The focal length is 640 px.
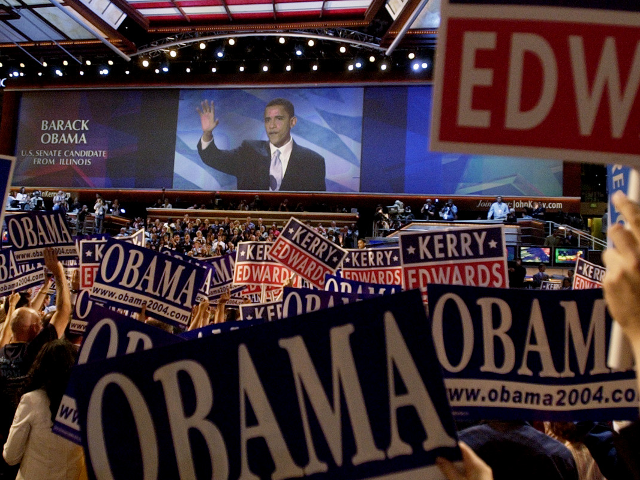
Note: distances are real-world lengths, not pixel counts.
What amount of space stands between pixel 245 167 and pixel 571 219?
43.2 feet

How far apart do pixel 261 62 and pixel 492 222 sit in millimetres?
13606

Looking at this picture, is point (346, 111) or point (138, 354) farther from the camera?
point (346, 111)

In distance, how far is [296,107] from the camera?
88.2 ft

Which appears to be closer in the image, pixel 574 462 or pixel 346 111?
pixel 574 462

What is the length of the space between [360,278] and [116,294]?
240 centimetres

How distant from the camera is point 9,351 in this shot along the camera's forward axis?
386cm

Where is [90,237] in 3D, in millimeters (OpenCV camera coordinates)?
(-2142, -20, 5874)

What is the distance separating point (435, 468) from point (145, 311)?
330 centimetres

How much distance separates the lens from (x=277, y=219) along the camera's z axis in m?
23.5

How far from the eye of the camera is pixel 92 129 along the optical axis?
2804 cm

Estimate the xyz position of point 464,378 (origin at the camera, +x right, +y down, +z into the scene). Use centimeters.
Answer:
(57, 54, 250)

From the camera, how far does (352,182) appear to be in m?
26.1

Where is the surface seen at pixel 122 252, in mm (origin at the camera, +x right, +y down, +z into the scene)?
(-1358, 88, 4317)

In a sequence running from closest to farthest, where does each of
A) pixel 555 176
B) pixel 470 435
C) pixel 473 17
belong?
pixel 473 17, pixel 470 435, pixel 555 176

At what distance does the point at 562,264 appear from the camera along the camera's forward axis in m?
14.5

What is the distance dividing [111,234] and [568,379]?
22.0m

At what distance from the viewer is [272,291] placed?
23.0 ft

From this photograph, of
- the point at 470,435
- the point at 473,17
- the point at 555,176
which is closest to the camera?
the point at 473,17

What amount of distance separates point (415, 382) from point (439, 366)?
0.06 meters

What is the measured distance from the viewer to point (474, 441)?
2373 millimetres

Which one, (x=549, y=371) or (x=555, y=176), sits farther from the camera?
(x=555, y=176)

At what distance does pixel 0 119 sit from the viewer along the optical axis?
34.3 metres
